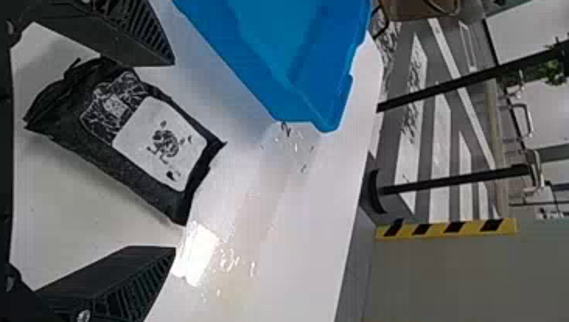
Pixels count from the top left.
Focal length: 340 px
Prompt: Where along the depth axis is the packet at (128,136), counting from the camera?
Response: Close to 0.8 feet.

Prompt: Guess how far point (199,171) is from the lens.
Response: I'd estimate 1.0 feet.

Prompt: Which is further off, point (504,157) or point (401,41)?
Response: Point (504,157), by depth.

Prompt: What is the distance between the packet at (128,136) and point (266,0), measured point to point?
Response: Approximately 1.0 feet.

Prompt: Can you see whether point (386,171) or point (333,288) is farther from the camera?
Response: Point (386,171), it's more distant.

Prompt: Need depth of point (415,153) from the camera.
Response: Looks like 10.1 feet.

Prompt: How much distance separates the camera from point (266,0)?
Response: 1.5 feet.

